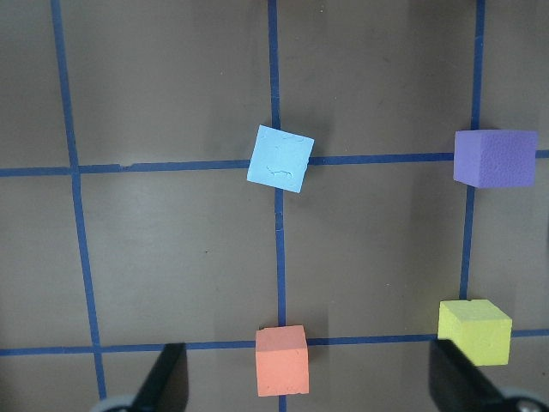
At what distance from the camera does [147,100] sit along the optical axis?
45.9cm

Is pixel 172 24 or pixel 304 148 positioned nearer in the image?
pixel 304 148

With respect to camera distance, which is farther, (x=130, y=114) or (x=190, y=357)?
(x=190, y=357)

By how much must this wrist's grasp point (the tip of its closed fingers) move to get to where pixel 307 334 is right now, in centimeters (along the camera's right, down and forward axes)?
(2.9, 11.0, 36.1)

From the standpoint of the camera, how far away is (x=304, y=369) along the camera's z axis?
0.47m

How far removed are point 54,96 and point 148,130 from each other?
11.3 cm

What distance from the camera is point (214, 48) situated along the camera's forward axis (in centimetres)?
44.9

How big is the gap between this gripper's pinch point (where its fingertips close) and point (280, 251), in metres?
0.34

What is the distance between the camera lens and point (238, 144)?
471mm

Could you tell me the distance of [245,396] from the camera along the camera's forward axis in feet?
1.76

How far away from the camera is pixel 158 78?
1.493 ft

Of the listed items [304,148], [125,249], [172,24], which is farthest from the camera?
[125,249]

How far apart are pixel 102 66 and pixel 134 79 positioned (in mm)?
38

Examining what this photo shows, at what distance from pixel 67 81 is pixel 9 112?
7.9cm

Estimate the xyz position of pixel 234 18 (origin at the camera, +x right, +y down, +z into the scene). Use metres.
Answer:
(-0.046, -0.209, 0.443)

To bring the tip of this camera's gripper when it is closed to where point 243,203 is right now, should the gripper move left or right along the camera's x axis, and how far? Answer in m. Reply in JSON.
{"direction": "left", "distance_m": 0.052}

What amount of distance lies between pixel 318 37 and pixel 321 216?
207 millimetres

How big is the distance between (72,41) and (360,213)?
387 millimetres

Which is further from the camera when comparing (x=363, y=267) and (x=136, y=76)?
(x=363, y=267)

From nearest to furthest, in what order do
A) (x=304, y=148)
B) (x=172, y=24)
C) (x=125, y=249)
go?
(x=304, y=148) < (x=172, y=24) < (x=125, y=249)

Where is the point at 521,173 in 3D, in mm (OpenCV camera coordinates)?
(257, -34, 417)

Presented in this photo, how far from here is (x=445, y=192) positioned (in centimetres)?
48.6

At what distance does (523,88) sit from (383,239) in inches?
9.36

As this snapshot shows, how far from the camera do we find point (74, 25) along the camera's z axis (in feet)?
1.45

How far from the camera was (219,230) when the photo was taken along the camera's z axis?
491mm

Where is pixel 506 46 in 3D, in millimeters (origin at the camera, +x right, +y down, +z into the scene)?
(263, -182, 453)

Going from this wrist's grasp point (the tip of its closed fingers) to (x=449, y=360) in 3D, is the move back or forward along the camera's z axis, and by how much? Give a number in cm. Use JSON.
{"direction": "back", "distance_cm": 3.2}
